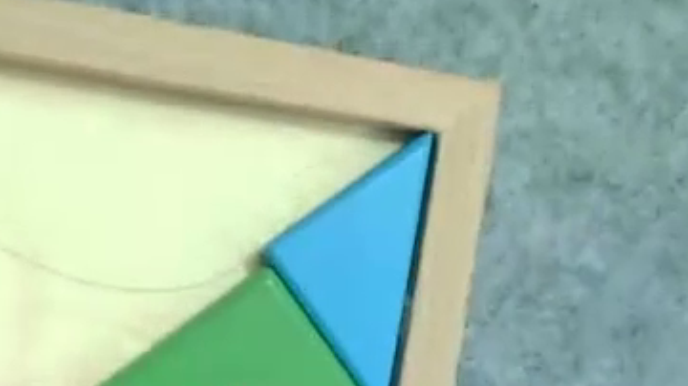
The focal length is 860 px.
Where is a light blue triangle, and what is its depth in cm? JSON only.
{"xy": [343, 260], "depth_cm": 14.6}
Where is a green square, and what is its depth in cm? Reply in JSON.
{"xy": [255, 346], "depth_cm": 14.4}
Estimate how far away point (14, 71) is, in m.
0.142
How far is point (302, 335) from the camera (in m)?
0.145
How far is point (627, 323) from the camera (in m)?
0.166
